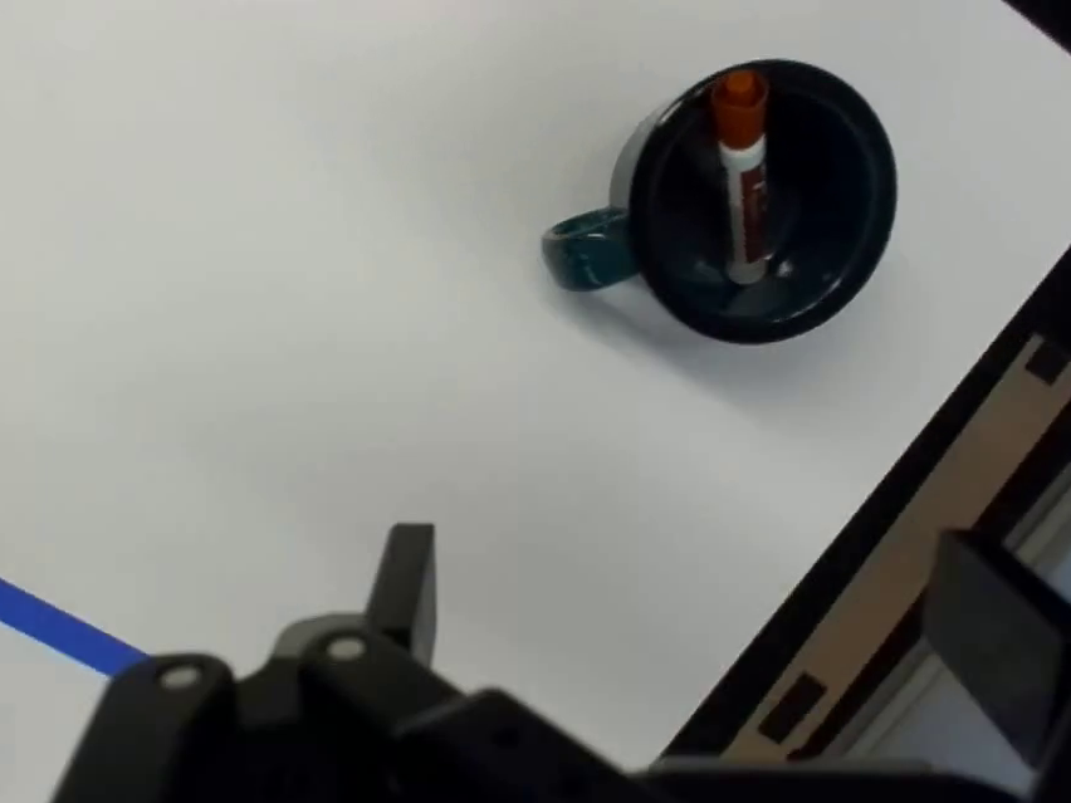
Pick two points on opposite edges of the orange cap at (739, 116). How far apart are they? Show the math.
True size ≈ 2.8 cm
Endpoints: (739, 69), (739, 148)
Apparent size = 148 − 69 = 79 px
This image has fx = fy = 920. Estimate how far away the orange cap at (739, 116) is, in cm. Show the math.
Distance from the camera = focal length × true size ÷ apparent size = 920 × 2.8 ÷ 79 = 32.6 cm
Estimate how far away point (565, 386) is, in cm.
45.9
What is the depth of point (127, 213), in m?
0.429
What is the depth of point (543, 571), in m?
0.489
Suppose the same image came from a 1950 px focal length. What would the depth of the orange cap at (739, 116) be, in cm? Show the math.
Distance from the camera = focal length × true size ÷ apparent size = 1950 × 2.8 ÷ 79 = 69.1 cm
